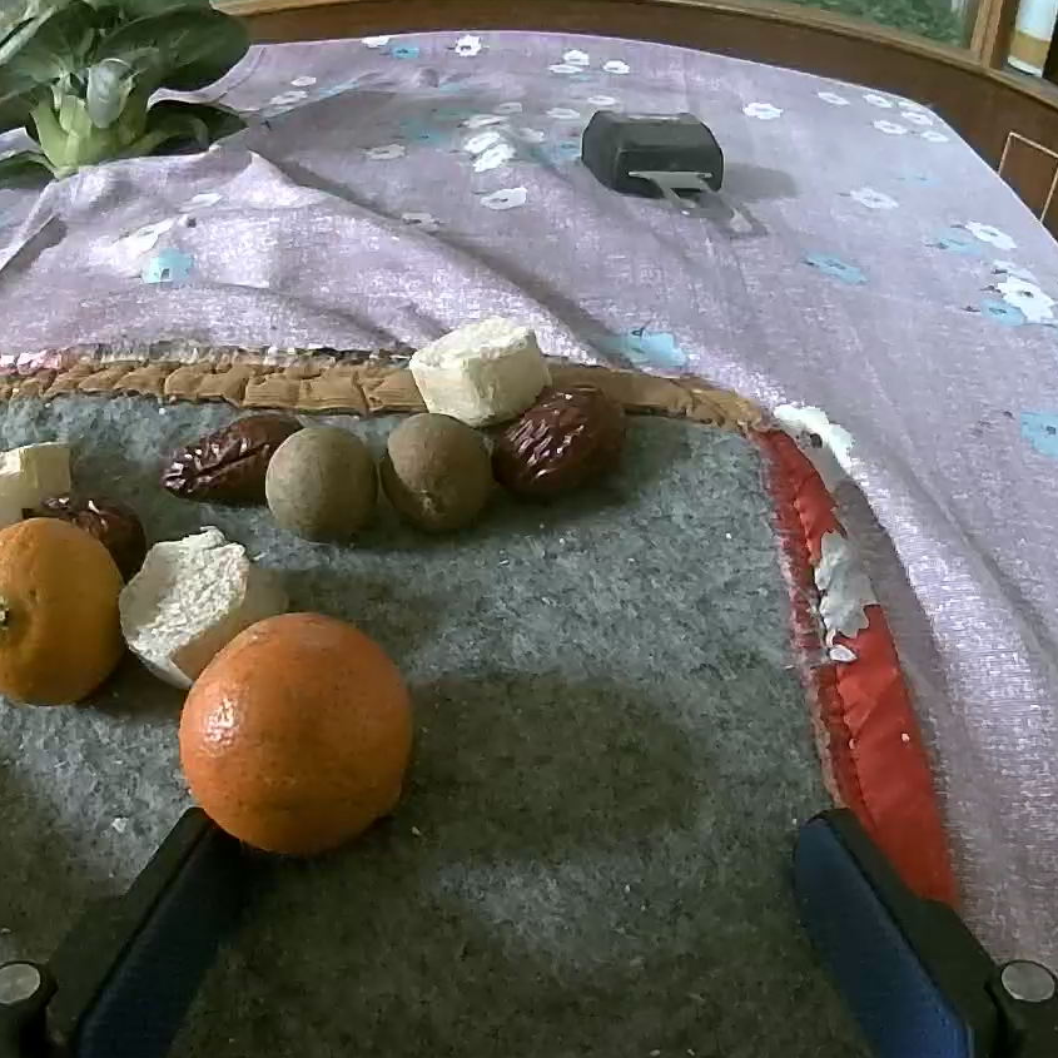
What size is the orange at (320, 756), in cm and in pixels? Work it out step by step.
True size ≈ 3.2 cm
Opposite edges: (218, 654), (380, 816)
Apparent size = √((380 − 218)² + (816 − 654)²) = 229 px
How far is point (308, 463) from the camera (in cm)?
13.9
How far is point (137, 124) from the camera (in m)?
0.29
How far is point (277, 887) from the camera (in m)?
0.11
